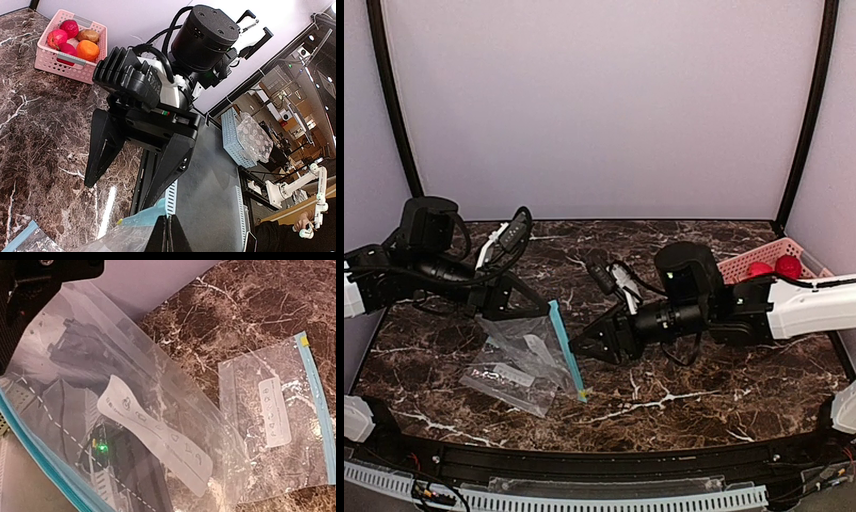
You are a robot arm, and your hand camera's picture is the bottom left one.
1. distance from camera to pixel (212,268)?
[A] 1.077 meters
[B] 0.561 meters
B
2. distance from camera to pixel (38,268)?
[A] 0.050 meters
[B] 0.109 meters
B
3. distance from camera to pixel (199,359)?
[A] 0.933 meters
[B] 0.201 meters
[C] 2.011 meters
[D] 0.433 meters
D
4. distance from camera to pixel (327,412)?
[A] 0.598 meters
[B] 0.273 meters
B
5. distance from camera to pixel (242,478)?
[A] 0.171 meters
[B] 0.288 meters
B
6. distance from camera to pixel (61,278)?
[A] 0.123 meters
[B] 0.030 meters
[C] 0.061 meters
A
